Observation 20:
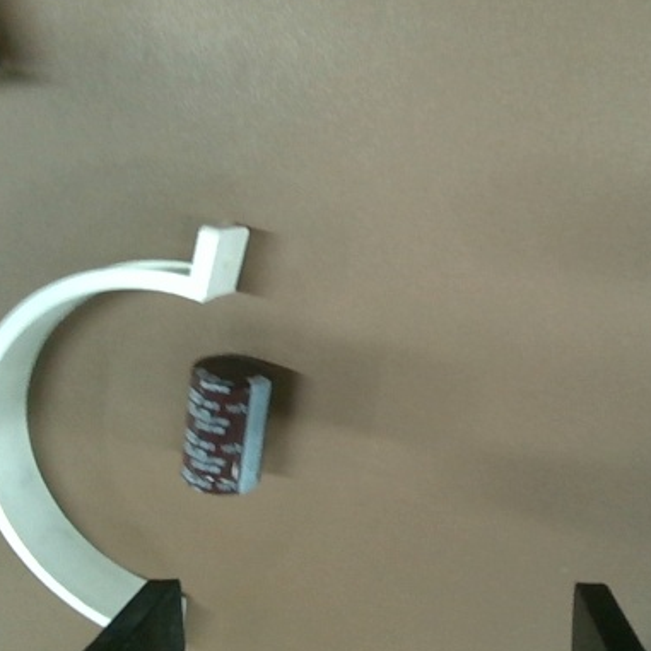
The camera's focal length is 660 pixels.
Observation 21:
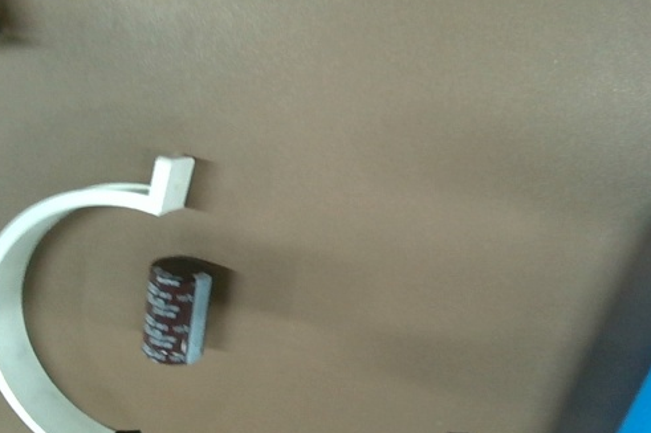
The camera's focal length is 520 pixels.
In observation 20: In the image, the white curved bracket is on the left.
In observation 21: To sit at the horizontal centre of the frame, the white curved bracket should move right.
